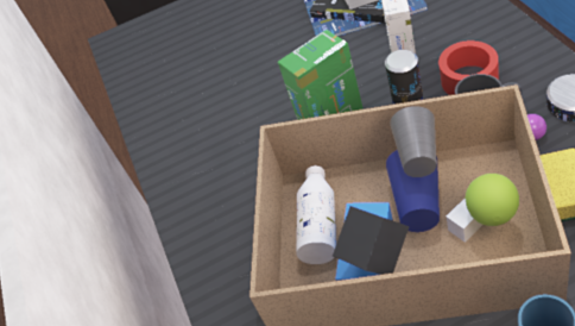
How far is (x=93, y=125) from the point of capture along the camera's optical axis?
171.2cm

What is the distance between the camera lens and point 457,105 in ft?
3.378

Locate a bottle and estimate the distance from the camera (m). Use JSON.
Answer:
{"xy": [315, 219], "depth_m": 1.012}

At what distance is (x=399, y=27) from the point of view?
1.113 meters

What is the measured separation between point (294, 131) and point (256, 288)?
0.930 feet

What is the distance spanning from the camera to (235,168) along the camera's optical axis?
3.947 ft

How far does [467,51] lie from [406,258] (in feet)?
1.386

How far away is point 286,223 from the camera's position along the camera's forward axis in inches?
43.09

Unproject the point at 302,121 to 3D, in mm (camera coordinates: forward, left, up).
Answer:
(1065, -23, 64)

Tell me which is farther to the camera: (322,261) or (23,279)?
(322,261)

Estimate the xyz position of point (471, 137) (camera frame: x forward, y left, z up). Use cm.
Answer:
(108.3, -29.5, 4.1)

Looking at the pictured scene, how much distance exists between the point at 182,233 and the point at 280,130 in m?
0.236

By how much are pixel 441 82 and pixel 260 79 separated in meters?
0.354

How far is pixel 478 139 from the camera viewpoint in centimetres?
108.7

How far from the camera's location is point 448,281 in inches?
33.67

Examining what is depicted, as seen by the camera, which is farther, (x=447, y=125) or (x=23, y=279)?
(x=447, y=125)

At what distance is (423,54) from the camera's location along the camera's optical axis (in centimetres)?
127.5
